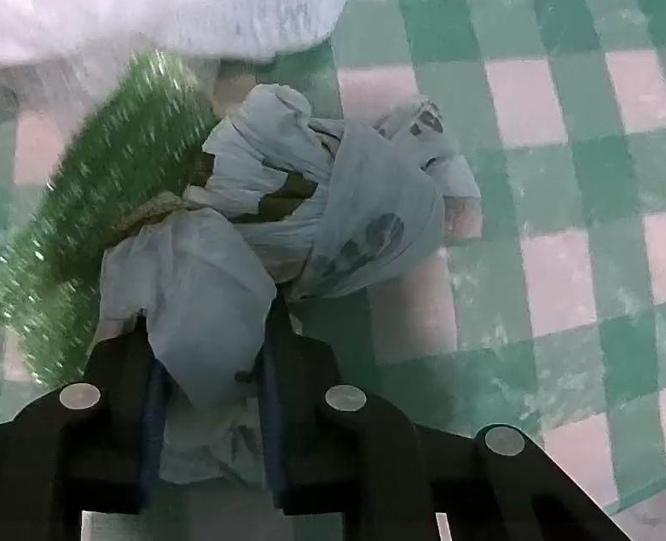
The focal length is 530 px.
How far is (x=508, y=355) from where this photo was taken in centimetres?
17.5

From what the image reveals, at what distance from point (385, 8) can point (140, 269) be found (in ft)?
0.465

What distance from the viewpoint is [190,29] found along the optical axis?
0.349ft

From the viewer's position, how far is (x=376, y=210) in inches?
5.10

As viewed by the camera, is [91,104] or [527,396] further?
[527,396]

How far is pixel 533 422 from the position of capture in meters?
0.173

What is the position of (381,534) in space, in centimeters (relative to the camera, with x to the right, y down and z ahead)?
(0.8, 3.4, 6.1)

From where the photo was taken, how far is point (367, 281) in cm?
14.1

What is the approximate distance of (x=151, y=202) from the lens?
0.122 meters

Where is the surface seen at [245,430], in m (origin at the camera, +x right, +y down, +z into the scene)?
(-0.019, 0.038, 0.117)

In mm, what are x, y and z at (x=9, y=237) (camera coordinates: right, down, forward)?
(-108, -8, 153)

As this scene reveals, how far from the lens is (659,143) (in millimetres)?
190

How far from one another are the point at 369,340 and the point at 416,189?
0.183ft

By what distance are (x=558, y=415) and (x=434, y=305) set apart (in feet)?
0.213

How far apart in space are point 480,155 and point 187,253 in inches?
4.82

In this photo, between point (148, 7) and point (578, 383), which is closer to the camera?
point (148, 7)

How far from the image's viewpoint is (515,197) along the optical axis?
0.184 meters

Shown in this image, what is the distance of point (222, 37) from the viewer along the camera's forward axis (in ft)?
0.355

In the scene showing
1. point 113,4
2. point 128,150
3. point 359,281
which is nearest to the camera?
point 113,4

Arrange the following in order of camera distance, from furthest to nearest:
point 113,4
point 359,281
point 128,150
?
1. point 359,281
2. point 128,150
3. point 113,4

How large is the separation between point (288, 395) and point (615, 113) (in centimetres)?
18.1

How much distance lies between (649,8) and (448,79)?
11.9 centimetres

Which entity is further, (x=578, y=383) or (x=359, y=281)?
(x=578, y=383)
